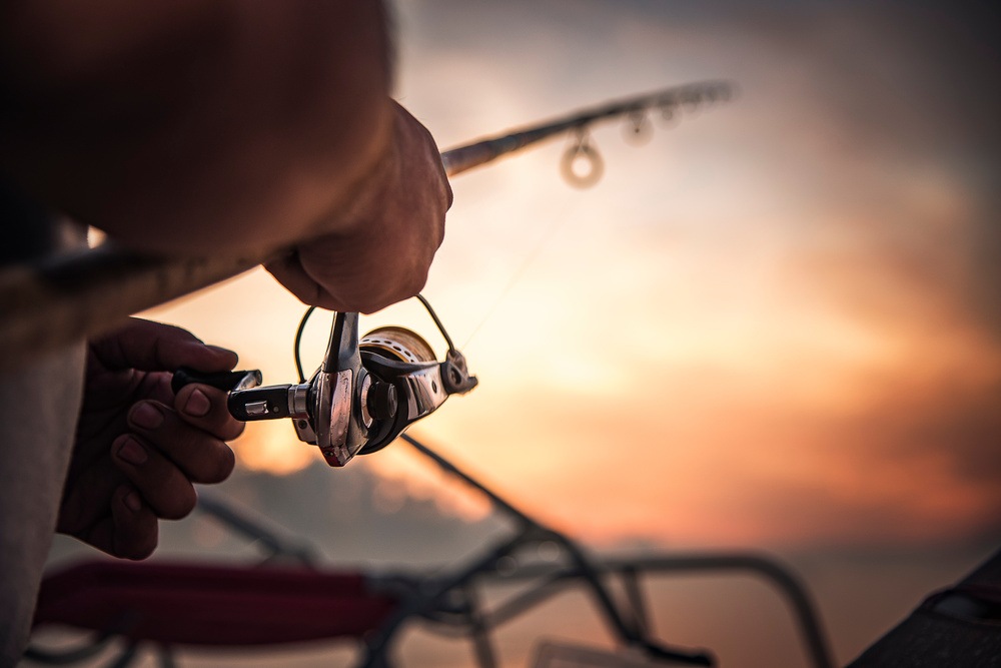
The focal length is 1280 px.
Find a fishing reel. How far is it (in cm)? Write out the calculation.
Pixel: (353, 389)
Edge pixels: (176, 389), (473, 377)
Size in the image = √((473 − 176)² + (389 − 377)²) = 297 px
Physical size ≈ 13.1 cm
Depth = focal length × physical size / size in the image = 1280 × 13.1 / 297 = 56.5 cm
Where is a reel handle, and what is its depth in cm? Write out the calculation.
Pixel: (216, 379)
Edge pixels: (170, 380), (263, 379)
Size in the image = √((263 − 170)² + (380 − 379)²) = 93 px
Physical size ≈ 4.5 cm
Depth = focal length × physical size / size in the image = 1280 × 4.5 / 93 = 61.9 cm
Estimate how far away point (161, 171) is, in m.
0.402
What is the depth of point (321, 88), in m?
0.407
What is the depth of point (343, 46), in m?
0.409
